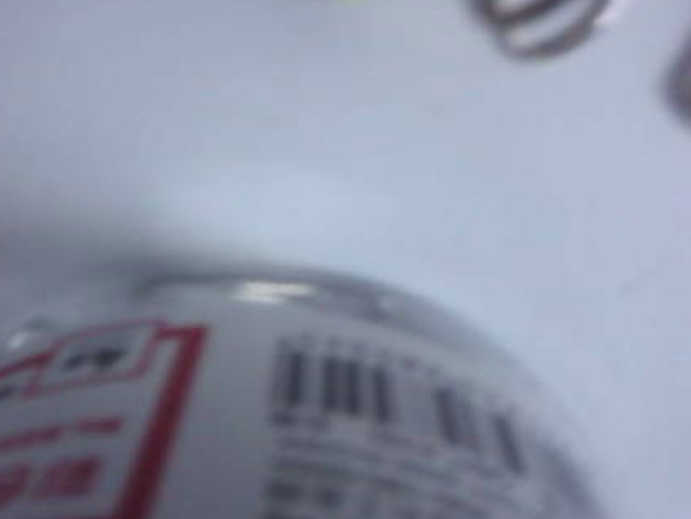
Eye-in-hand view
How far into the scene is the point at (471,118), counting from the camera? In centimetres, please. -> 6.6 cm.
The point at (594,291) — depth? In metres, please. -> 0.072 m.
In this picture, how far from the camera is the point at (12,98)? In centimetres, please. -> 6.5 cm.
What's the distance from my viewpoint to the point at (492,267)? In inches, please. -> 2.8 in.
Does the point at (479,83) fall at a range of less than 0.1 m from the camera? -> Yes.
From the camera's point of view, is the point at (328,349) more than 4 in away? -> No.
